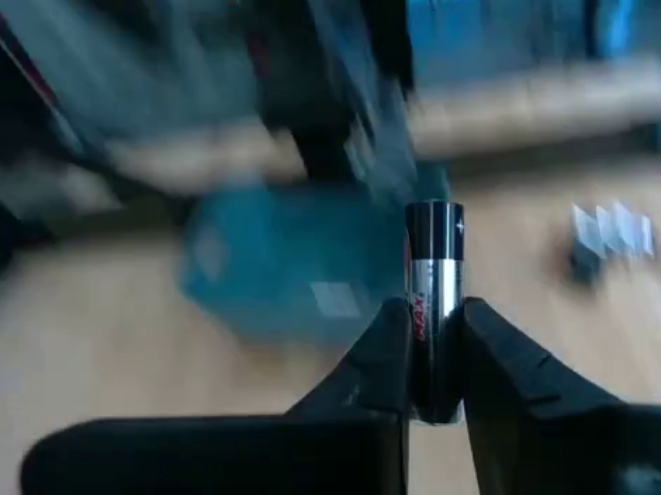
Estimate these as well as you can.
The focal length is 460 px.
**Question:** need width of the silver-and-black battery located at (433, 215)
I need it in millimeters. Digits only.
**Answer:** 10

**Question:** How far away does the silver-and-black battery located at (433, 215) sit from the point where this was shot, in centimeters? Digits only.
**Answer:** 10.0

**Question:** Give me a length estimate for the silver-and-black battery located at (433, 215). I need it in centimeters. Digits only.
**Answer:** 4.8

